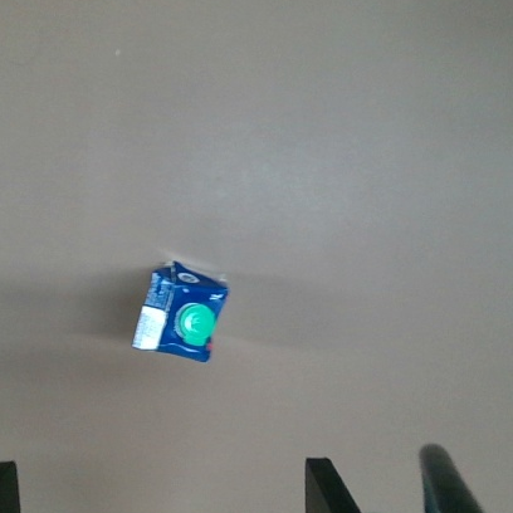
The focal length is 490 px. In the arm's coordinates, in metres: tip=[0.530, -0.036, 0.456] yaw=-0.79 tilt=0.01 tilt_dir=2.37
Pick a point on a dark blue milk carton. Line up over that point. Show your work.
Dark blue milk carton: pixel (181, 309)
Where the gripper would land: (182, 325)
Error right in the image ≈ -0.001 m
Error up in the image ≈ 0.012 m
Image right, in the arm's axes = (cos(yaw), sin(yaw)) = (cos(-0.79), sin(-0.79)) = (0.704, -0.710)
Image up, in the arm's axes = (-sin(yaw), cos(yaw)) = (0.710, 0.704)
Move = error right × image right + error up × image up = -0.001 × (0.704, -0.710) + 0.012 × (0.710, 0.704) = (0.008, 0.009) m
Target = tip + move = (0.530, -0.036) + (0.008, 0.009) = (0.538, -0.027) m
Distance to move = √(0.008² + 0.009²) = 0.012 m
Lined up before moving (within 0.02 m)? 0.012 < 0.02, so yes
